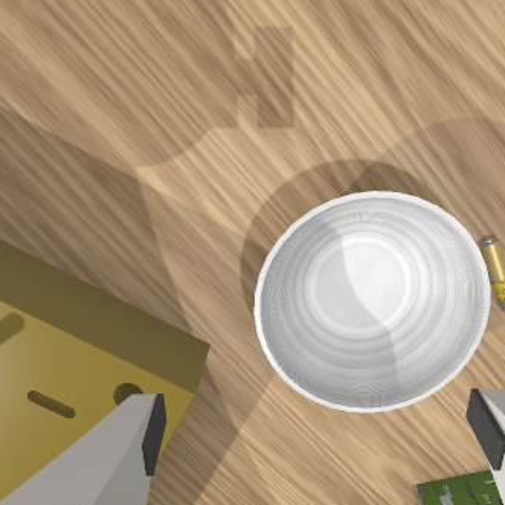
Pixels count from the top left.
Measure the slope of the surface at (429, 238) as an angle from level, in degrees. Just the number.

52

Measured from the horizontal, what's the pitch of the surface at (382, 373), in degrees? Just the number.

56

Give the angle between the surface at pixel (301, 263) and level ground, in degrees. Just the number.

41

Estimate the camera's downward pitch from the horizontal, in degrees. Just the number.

76

